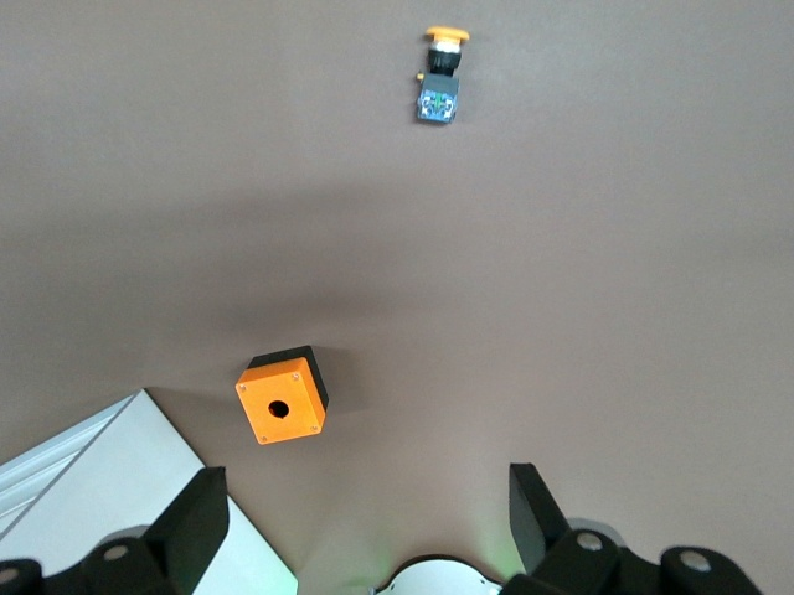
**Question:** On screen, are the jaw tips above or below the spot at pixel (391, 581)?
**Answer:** The jaw tips appear above the spot at pixel (391, 581) in the photo.

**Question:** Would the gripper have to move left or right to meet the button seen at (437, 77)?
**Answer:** Should be right.

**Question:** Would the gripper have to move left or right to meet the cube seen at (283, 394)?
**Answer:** Should be left.

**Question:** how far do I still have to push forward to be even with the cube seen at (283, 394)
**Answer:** About 328 millimetres, forward only.

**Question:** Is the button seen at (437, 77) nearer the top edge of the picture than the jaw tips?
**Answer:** Yes.

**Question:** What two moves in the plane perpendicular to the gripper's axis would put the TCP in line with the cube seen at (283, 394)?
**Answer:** Shift 107 millimetres left and 77 millimetres down.

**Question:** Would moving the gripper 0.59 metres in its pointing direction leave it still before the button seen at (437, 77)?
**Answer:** No

